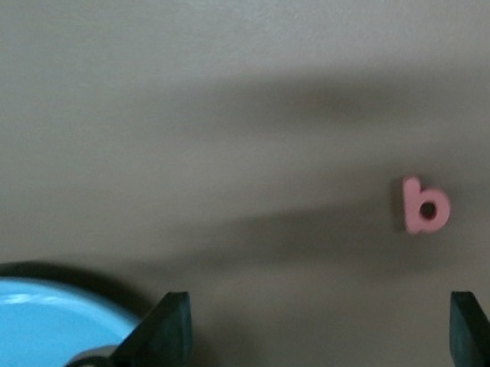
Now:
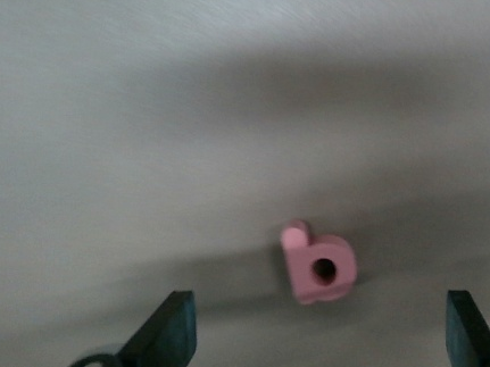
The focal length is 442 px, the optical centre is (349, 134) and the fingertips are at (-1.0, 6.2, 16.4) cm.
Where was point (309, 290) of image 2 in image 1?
[416, 224]
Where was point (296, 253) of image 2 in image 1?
[411, 197]
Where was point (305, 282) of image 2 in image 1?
[415, 218]
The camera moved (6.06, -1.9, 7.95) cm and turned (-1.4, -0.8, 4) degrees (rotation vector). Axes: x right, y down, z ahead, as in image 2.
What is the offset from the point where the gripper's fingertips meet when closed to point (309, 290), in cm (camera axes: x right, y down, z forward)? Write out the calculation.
In image 1: (416, 224)
Lens distortion: small
Without the rotation = (416, 224) rotated by (1.4, 0.8, -4) degrees = (428, 208)
Shift in x = 428 - 309 = 119 px
Pixels from centre = 428 - 349 = 79 px
Depth = (focal length × move right - pixels from centre × move ahead) / shift = (442 × 6.06 - 79 × 7.95) / 119 = (2678.52 - 628.05) / 119 = 2050.47 / 119 = 17.2 cm
Right of the camera = (x - centre x) × depth / focal length = (309 - 349) × 17.2 / 442 = -1.6 cm
Down from the camera = (y - centre y) × depth / focal length = (290 - 134) × 17.2 / 442 = 6.1 cm
Offset = (right, down, depth) - fingertips = (-1.6, 6.1, 17.2) - (-1.0, 6.2, 16.4) = (-0.6, -0.1, 0.8) cm
Between the fingers? maybe
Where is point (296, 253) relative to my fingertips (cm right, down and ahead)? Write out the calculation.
In image 1: (411, 197)
Lens distortion: small
Without the rotation = (411, 197) rotated by (1.4, 0.8, -4) degrees = (421, 181)
Shift in x = 421 - 296 = 125 px
Pixels from centre = 421 - 349 = 72 px
Depth = (focal length × move right - pixels from centre × move ahead) / shift = (442 × 6.06 - 72 × 7.95) / 125 = (2678.52 - 572.4) / 125 = 2106.12 / 125 = 16.8 cm
Right of the camera = (x - centre x) × depth / focal length = (296 - 349) × 16.8 / 442 = -2.0 cm
Down from the camera = (y - centre y) × depth / focal length = (253 - 134) × 16.8 / 442 = 4.5 cm
Offset = (right, down, depth) - fingertips = (-2.0, 4.5, 16.8) - (-1.0, 6.2, 16.4) = (-1.0, -1.7, 0.4) cm
Between the fingers? maybe
